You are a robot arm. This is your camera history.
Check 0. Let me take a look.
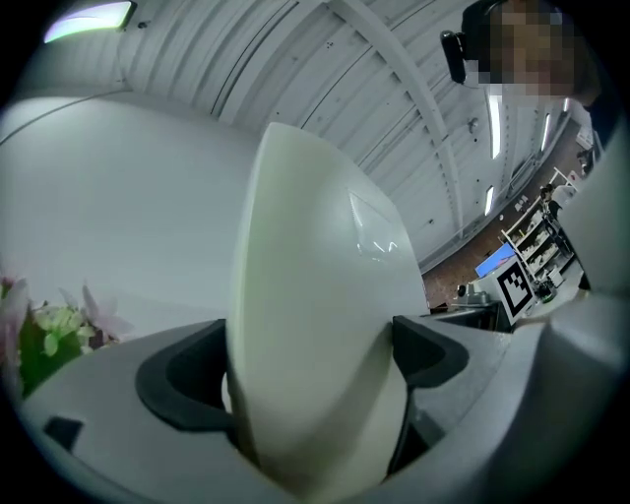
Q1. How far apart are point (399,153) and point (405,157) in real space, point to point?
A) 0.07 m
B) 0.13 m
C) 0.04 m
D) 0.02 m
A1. B

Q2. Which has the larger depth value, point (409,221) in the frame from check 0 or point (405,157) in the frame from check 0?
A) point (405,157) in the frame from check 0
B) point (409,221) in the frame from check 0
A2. B

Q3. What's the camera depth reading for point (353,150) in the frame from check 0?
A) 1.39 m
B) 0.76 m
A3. A

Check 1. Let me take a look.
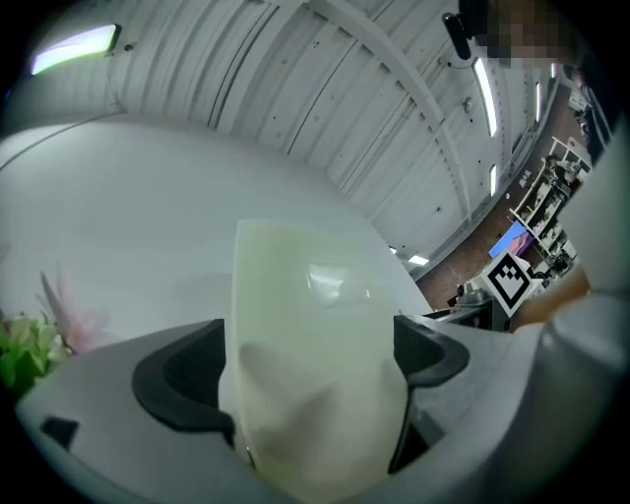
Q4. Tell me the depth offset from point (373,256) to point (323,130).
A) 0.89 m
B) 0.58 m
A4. B

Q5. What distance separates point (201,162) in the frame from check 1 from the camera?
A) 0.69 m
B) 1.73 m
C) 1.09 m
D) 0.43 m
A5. D

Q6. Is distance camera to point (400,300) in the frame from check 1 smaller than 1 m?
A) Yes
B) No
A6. A

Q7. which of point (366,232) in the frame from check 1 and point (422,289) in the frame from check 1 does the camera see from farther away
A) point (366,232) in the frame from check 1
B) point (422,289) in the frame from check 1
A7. B

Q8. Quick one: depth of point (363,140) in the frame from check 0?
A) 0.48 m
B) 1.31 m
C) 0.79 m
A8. B

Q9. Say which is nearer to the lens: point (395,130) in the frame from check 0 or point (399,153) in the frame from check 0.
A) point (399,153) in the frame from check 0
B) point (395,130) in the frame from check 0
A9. B

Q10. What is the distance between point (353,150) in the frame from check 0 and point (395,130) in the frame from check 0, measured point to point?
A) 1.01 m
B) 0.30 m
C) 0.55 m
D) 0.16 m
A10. C

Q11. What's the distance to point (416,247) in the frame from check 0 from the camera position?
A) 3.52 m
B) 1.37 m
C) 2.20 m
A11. A

